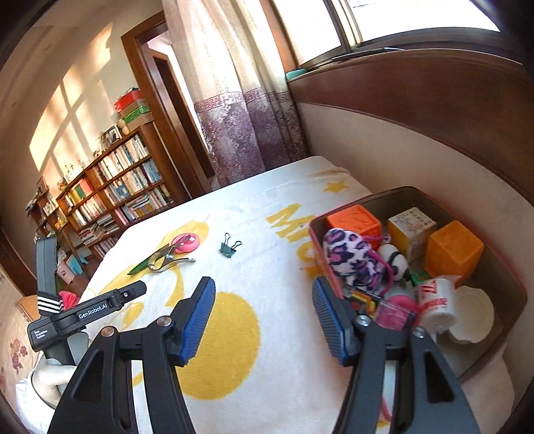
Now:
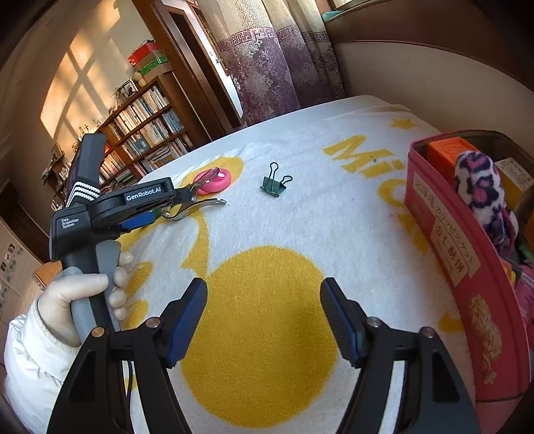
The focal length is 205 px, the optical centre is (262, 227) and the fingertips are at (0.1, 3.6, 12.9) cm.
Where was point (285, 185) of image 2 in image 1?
[235, 249]
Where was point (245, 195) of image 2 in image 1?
[209, 256]
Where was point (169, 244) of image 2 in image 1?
[155, 289]
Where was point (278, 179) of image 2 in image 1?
[231, 244]
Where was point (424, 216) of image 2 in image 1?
[320, 268]
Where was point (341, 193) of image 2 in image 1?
[272, 254]
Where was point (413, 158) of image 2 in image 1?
[310, 231]
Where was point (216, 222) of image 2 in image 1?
[189, 274]
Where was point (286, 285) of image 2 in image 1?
[230, 316]
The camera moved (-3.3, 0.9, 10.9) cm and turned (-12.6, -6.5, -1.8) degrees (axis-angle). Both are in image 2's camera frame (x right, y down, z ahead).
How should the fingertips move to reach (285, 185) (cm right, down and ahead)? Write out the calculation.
Match in image 1: (235, 249)
Lens distortion: small
With the camera's turn undone = (235, 249) rotated by (12.6, 6.5, 1.8) degrees = (259, 203)
Parallax in x = 259 - 285 = -26 px
Pixels from centre = 259 - 262 = -3 px
Depth = (focal length * move right - pixels from centre * move ahead) / parallax = (205 * (-3.3) - (-3) * 10.9) / (-26) = (-676.5 - (-32.7)) / (-26) = -643.8 / (-26) = 24.8 cm
Right of the camera = (x - centre x) * depth / focal length = (285 - 262) * 24.8 / 205 = 2.8 cm
Down from the camera = (y - centre y) * depth / focal length = (185 - 227) * 24.8 / 205 = -5.1 cm
Offset = (right, down, depth) - fingertips = (2.8, -5.1, 24.8) - (0.1, 3.6, 12.9) = (2.7, -8.7, 11.9) cm
Between the fingers? no
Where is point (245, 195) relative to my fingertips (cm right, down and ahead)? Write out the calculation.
Match in image 1: (209, 256)
Lens distortion: small
With the camera's turn undone = (209, 256) rotated by (12.6, 6.5, 1.8) degrees = (233, 209)
Parallax in y = 209 - 195 = 14 px
Pixels from centre = 209 - 227 = -18 px
Depth = (focal length * move down - pixels from centre * move ahead) / parallax = (205 * 0.9 - (-18) * 10.9) / 14 = (184.5 - (-196.2)) / 14 = 380.7 / 14 = 27.2 cm
Right of the camera = (x - centre x) * depth / focal length = (245 - 262) * 27.2 / 205 = -2.3 cm
Down from the camera = (y - centre y) * depth / focal length = (195 - 227) * 27.2 / 205 = -4.2 cm
Offset = (right, down, depth) - fingertips = (-2.3, -4.2, 27.2) - (0.1, 3.6, 12.9) = (-2.4, -7.8, 14.3) cm
Between the fingers? no
